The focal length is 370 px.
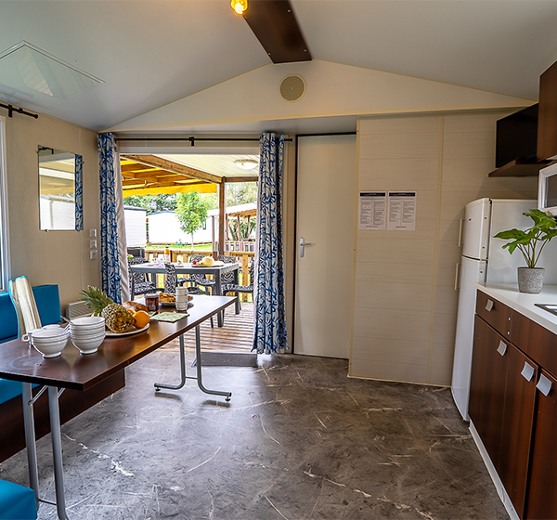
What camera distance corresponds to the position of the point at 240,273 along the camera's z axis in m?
7.37

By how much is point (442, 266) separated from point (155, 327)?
232 centimetres

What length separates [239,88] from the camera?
3293 mm

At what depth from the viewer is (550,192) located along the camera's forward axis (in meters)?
2.11

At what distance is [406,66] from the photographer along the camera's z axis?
281 cm

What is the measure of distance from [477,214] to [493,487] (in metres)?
1.61

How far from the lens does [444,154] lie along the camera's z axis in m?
3.02

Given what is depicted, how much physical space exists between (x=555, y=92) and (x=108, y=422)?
331 centimetres

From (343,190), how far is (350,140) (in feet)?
1.57

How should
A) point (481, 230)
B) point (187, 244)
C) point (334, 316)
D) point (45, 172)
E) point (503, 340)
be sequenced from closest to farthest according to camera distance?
point (503, 340) < point (481, 230) < point (45, 172) < point (334, 316) < point (187, 244)

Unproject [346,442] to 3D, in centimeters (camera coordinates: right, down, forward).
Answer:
(43, 115, 236)

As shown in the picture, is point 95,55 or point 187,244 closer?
point 95,55

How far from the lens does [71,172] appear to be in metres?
3.51

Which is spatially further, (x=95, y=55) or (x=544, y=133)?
(x=95, y=55)

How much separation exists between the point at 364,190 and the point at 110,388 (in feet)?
8.57

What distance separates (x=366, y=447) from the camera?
2.31 metres

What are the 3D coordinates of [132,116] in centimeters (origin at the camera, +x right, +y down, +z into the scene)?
(-140, -137, 358)

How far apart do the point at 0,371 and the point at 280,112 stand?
8.77 feet

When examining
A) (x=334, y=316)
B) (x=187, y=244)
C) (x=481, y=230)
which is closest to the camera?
(x=481, y=230)

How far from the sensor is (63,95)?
2852 mm

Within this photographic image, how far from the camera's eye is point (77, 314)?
11.6 ft

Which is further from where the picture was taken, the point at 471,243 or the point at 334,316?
the point at 334,316

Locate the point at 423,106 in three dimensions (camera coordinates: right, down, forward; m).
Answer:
(1.13, -1.19, 2.91)
